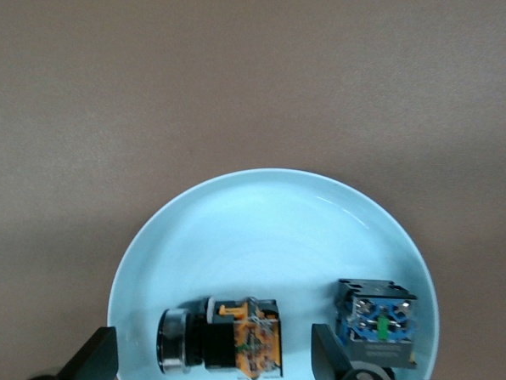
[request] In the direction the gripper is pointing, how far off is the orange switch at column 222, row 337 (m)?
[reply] 0.010 m
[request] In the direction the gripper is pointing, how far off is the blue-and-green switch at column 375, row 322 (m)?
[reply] 0.007 m
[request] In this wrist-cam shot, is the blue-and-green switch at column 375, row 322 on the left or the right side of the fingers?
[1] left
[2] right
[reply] 2
